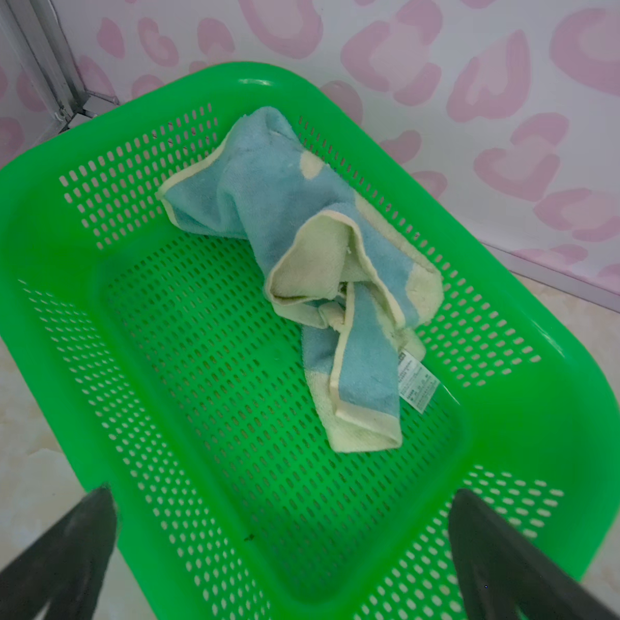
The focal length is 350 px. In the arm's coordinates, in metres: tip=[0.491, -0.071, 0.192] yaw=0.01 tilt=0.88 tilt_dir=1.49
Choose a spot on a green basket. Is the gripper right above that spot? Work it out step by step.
Green basket: at (268, 527)
Spot straight below the gripper: (248, 487)
Gap right in the image ≈ 0.015 m
Gap up in the image ≈ -0.024 m
Image right, in the arm's axes = (cos(yaw), sin(yaw)) = (cos(0.01), sin(0.01)) = (1.000, 0.010)
Image up, in the arm's axes = (-sin(yaw), cos(yaw)) = (-0.010, 1.000)
Move = gap right * image right + gap up * image up = 0.015 * (1.000, 0.010) + (-0.024) * (-0.010, 1.000) = (0.015, -0.024) m
Goal = tip + move = (0.491, -0.071) + (0.015, -0.024) = (0.506, -0.095) m
Length of the move = sqrt(0.015^2 + (-0.024)^2) = 0.028 m
Lined up (within 0.02 m)? 0.028 >= 0.02, so no
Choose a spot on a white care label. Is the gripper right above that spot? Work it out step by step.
White care label: at (416, 380)
Spot straight below the gripper: (248, 487)
Gap right in the image ≈ 0.132 m
Gap up in the image ≈ 0.072 m
Image right, in the arm's axes = (cos(yaw), sin(yaw)) = (cos(0.01), sin(0.01)) = (1.000, 0.010)
Image up, in the arm's axes = (-sin(yaw), cos(yaw)) = (-0.010, 1.000)
Move = gap right * image right + gap up * image up = 0.132 * (1.000, 0.010) + 0.072 * (-0.010, 1.000) = (0.131, 0.073) m
Goal = tip + move = (0.491, -0.071) + (0.131, 0.073) = (0.622, 0.002) m
Length of the move = sqrt(0.131^2 + 0.073^2) = 0.150 m
Lined up (within 0.02 m)? 0.150 >= 0.02, so no
